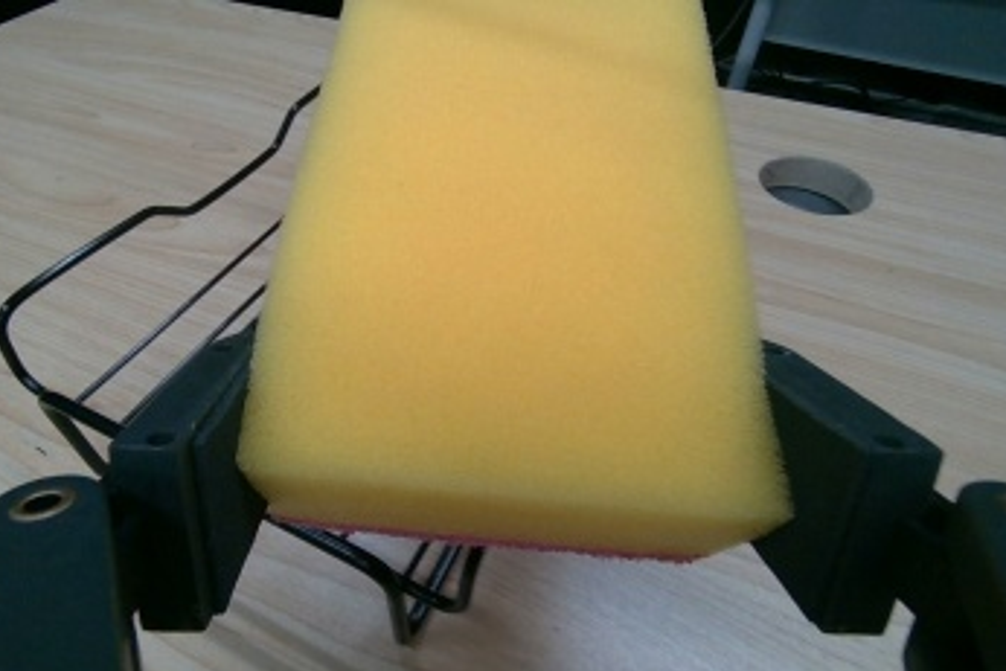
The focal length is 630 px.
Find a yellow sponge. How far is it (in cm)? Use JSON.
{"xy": [504, 399], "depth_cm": 7.6}
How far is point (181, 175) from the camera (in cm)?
31.7
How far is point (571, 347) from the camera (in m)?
0.080
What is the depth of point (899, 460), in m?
0.065
